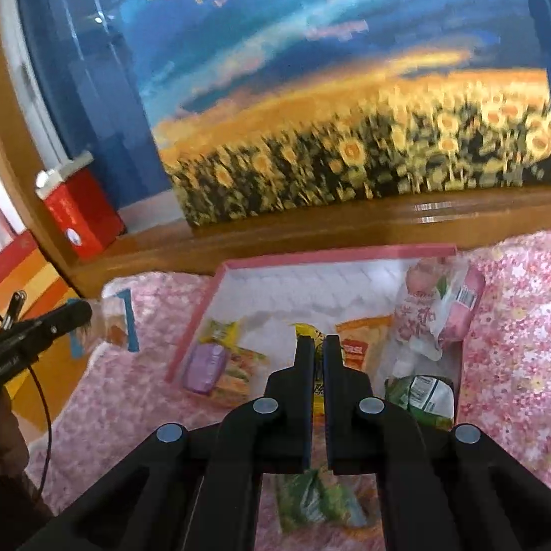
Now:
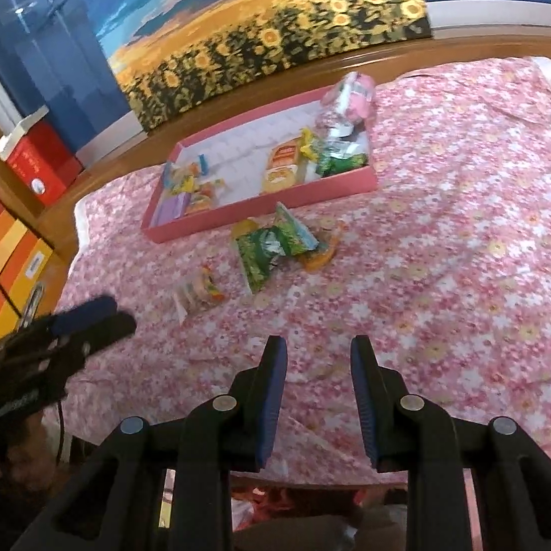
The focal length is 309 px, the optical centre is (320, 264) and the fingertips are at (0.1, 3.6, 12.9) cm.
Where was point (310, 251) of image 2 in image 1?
[356, 527]
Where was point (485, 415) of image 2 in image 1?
out of view
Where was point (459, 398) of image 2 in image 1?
out of view
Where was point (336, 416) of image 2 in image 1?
out of view
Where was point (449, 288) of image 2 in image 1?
out of view
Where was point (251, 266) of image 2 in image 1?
[285, 516]
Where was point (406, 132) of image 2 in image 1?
[505, 344]
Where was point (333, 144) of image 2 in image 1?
[415, 381]
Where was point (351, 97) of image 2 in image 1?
[452, 309]
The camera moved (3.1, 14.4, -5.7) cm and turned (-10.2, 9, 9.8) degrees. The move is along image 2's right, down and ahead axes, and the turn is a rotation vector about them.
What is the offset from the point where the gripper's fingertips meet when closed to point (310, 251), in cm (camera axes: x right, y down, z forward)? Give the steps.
Match in image 1: (356, 527)
Lens distortion: too large to triangulate
Estimated depth ~ 23.8 cm
Right of the camera = (x - centre x) * depth / focal length = (310 - 320) * 23.8 / 309 = -0.8 cm
Down from the camera = (y - centre y) * depth / focal length = (251 - 264) * 23.8 / 309 = -1.0 cm
Offset = (right, down, depth) - fingertips = (-0.8, -1.0, 23.8) - (0.1, 3.6, 12.9) = (-0.9, -4.6, 10.9) cm
Is that point where the fingertips would close? no
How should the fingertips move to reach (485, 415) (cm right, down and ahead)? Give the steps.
Match in image 1: out of view, so can't triangulate
Estimated depth ~ 13.0 cm
Right of the camera ~ 8.6 cm
Down from the camera ~ 7.9 cm
Offset = (right, down, depth) - fingertips = (8.6, 7.9, 13.0) - (0.1, 3.6, 12.9) = (8.5, 4.3, 0.1) cm
Is that point where the fingertips would close? no
